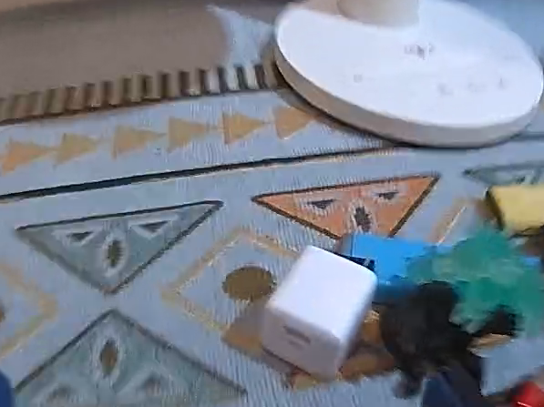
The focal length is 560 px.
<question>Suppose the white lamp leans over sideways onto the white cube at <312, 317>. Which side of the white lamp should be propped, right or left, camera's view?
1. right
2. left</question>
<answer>2</answer>
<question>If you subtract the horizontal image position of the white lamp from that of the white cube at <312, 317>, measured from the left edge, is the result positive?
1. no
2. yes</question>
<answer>1</answer>
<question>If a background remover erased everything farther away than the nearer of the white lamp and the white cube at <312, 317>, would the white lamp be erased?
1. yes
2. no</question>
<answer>1</answer>
